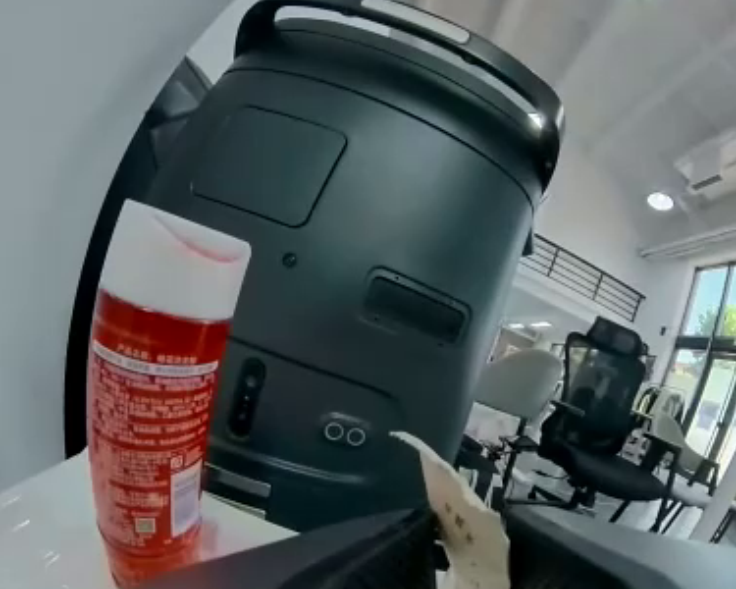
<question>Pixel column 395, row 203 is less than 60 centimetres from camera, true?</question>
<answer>yes</answer>
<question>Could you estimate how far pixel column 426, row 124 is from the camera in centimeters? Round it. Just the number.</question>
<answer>35</answer>
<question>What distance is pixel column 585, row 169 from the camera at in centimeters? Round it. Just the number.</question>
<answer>511</answer>
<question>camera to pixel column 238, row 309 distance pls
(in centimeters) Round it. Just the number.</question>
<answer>33</answer>
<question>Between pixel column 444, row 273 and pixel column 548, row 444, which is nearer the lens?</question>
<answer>pixel column 444, row 273</answer>
